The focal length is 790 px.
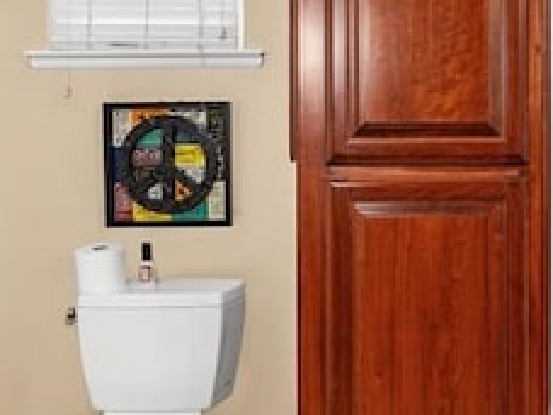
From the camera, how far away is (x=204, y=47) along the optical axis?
7.79 ft

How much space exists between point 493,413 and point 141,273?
1.14m

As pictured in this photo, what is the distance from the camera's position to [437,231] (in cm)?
162

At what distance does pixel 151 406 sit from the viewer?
2.25m

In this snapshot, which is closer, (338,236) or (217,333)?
(338,236)

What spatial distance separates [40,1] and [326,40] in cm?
123

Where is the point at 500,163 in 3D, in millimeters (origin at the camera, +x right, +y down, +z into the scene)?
(467, -91, 1594)

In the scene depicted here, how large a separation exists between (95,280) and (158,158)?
1.39 feet

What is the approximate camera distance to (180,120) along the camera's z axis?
2427mm

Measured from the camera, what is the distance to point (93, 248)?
226cm

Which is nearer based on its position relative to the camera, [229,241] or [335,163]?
[335,163]

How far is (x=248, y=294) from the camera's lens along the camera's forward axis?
8.10ft

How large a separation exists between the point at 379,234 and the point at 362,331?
0.21 metres

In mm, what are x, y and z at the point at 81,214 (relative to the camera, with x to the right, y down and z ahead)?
(-586, 15, 2521)

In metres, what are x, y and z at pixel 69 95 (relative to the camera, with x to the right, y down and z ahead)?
(-0.62, -0.35, 2.49)

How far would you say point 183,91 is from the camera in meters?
2.44

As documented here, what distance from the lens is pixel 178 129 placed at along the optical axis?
2.43 meters

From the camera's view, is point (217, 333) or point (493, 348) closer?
point (493, 348)

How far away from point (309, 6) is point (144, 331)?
1038mm

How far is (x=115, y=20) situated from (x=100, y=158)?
423 millimetres

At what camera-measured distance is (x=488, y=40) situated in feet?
5.16
